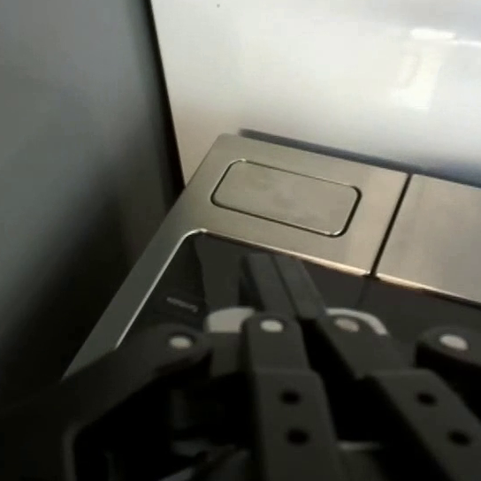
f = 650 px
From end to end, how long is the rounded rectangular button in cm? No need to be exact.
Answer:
My estimate is 6 centimetres.
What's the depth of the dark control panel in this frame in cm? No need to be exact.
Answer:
29 centimetres from the camera.
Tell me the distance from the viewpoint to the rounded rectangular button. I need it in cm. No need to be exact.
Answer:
The camera is 30 centimetres from the rounded rectangular button.
